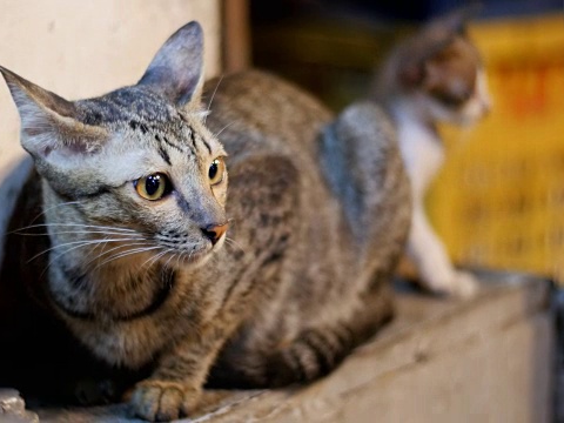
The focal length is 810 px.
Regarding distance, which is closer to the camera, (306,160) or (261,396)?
(261,396)

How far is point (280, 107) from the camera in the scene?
1873 mm

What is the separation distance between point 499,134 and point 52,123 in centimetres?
316

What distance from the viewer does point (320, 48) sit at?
3.58 meters

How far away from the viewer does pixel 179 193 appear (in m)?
1.18

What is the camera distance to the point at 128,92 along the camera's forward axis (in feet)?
4.18

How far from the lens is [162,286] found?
1339mm

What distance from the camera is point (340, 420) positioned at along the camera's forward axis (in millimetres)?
1590

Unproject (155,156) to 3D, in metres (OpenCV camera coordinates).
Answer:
(-0.18, -0.08, 1.18)

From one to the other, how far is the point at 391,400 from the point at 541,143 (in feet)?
8.27

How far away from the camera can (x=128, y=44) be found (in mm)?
1670

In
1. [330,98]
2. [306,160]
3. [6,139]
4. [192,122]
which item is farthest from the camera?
[330,98]

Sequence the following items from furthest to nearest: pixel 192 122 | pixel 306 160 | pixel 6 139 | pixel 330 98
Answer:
pixel 330 98
pixel 306 160
pixel 6 139
pixel 192 122

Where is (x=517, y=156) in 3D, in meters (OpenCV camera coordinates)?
(1.15, -0.27, 3.98)

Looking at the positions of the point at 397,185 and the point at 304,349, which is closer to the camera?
the point at 304,349

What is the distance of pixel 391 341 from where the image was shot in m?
1.79

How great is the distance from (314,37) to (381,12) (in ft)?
1.73

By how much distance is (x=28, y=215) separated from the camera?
1.41m

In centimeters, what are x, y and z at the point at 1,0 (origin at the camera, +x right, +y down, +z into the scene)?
(-52, -39, 149)

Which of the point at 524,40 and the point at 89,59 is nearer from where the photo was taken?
the point at 89,59

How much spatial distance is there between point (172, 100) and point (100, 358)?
1.50ft

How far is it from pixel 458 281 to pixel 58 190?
135 cm
